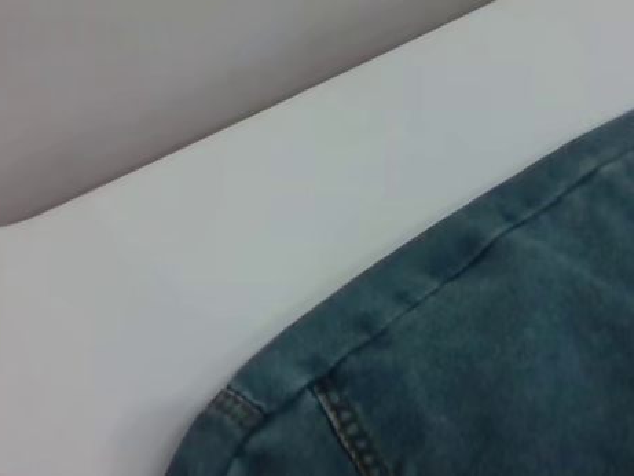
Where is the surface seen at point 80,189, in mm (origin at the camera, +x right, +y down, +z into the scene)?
(-120, -25, 422)

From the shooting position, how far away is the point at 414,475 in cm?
29.9

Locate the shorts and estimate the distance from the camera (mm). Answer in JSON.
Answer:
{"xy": [519, 388], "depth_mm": 316}

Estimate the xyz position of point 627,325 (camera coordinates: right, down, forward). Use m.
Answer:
(0.118, 0.034, 0.330)

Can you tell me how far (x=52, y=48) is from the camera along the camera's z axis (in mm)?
352

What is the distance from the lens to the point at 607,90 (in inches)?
16.76

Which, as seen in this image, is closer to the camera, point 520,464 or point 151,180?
point 520,464

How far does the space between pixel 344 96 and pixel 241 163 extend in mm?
66

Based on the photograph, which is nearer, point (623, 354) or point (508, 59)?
point (623, 354)

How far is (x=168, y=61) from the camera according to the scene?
1.296 ft

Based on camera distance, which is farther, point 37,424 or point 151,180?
point 151,180

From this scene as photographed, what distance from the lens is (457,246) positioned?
13.99 inches

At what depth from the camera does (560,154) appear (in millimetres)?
386

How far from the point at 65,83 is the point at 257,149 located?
0.307 feet

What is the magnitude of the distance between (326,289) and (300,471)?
0.279 ft

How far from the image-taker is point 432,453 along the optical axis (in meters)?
0.303

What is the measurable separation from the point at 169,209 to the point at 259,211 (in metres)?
0.041

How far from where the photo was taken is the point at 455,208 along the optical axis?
381 millimetres
